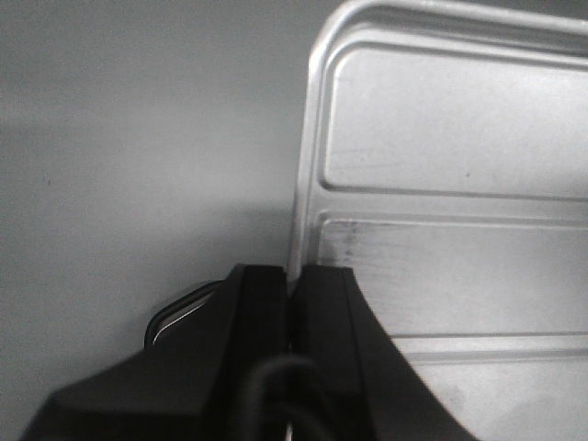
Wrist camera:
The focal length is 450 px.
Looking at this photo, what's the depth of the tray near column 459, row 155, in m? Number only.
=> 0.140
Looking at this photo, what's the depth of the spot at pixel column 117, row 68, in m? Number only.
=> 0.945
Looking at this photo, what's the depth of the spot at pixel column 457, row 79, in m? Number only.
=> 0.136
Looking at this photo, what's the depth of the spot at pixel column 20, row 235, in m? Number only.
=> 0.953
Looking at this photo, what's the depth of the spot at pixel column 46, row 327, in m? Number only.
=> 0.966
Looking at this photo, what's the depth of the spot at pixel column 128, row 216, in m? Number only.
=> 0.973
